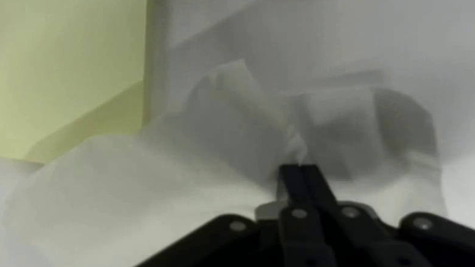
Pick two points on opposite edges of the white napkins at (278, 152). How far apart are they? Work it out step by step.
Physical size ≈ 18.2 cm
Opposite edges: (4, 215), (431, 117)
Size in the image = √((431 - 4)² + (215 - 117)²) = 438 px
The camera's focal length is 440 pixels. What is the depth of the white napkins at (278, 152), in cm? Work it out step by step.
Distance from the camera = focal length · physical size / size in the image = 440 · 18.2 / 438 = 18.3 cm
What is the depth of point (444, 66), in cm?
15.5
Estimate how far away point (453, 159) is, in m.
0.16
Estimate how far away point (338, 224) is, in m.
0.12
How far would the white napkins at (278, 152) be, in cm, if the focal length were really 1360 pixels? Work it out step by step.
Distance from the camera = focal length · physical size / size in the image = 1360 · 18.2 / 438 = 56.5 cm
